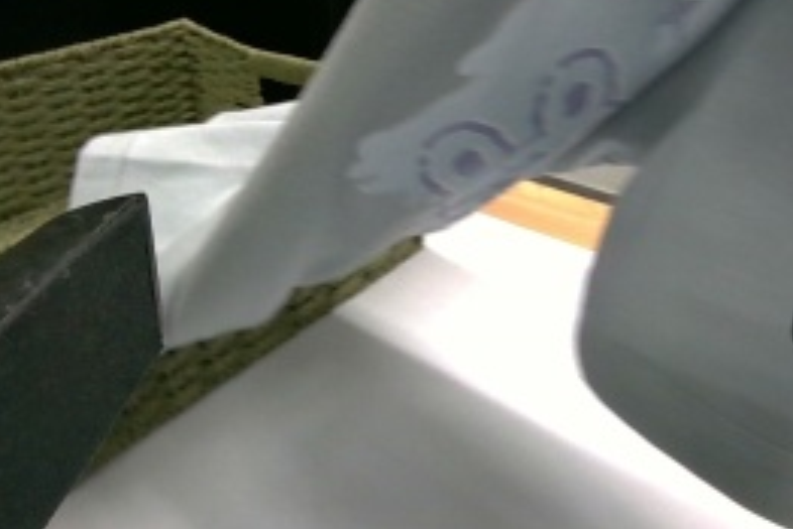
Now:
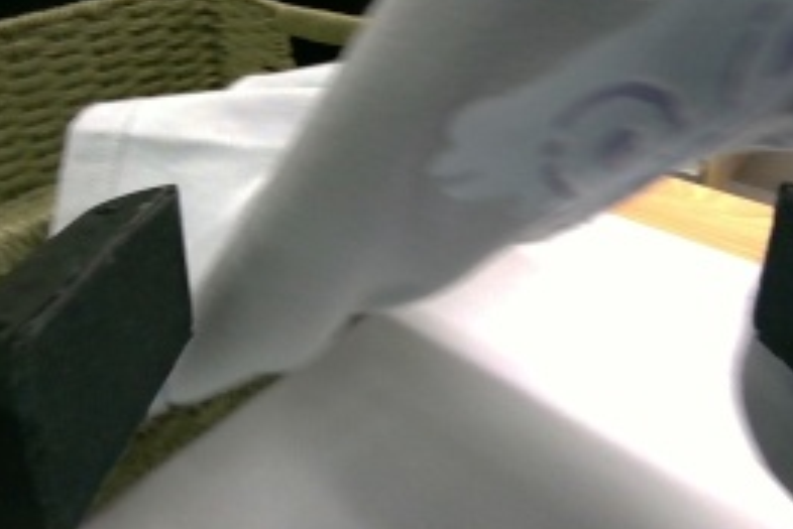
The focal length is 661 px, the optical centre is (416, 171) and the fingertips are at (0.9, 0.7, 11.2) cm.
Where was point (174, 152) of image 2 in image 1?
[162, 171]
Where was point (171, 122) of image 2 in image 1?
[161, 148]
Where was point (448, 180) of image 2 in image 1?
[359, 180]
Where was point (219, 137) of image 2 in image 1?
[199, 159]
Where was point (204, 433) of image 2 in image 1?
[183, 413]
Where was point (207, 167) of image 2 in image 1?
[188, 182]
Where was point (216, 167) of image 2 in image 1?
[196, 182]
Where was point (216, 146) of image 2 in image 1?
[196, 166]
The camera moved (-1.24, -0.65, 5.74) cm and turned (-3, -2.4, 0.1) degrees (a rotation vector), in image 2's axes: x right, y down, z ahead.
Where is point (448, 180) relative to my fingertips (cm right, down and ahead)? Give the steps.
Match in image 1: (359, 180)
Lens distortion: small
Corrected for the turn = (359, 180) rotated by (3, 2.4, -0.1) degrees = (387, 145)
Parallax in x = 387 − 448 = -61 px
Pixels from centre = 387 − 416 = -29 px
Depth = (focal length × move right − pixels from centre × move ahead) / parallax = (661 × (-1.24) − (-29) × 5.74) / (-61) = (-819.64 − (-166.46)) / (-61) = -653.18 / (-61) = 10.7 cm
Right of the camera = (x − centre x) × depth / focal length = (448 − 416) × 10.7 / 661 = 0.5 cm
Down from the camera = (y − centre y) × depth / focal length = (180 − 171) × 10.7 / 661 = 0.1 cm
From the fingertips = (right, down, depth) − fingertips = (0.5, 0.1, 10.7) − (0.9, 0.7, 11.2) = (-0.4, -0.6, -0.5) cm
Between the fingers? yes
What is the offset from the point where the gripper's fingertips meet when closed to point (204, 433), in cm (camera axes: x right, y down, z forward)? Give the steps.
Match in image 1: (183, 413)
Lens distortion: small
Corrected for the turn = (183, 413) rotated by (3, 2.4, -0.1) degrees = (218, 372)
Parallax in y = 372 − 433 = -61 px
Pixels from centre = 372 − 171 = 201 px
Depth = (focal length × move down − pixels from centre × move ahead) / parallax = (661 × (-0.65) − 201 × 5.74) / (-61) = (-429.65 − 1153.74) / (-61) = -1583.39 / (-61) = 26.0 cm
Right of the camera ≈ -8.4 cm
Down from the camera ≈ 10.4 cm
From the fingertips = (right, down, depth) − fingertips = (-8.4, 10.4, 26.0) − (0.9, 0.7, 11.2) = (-9.3, 9.7, 14.8) cm
Between the fingers? no
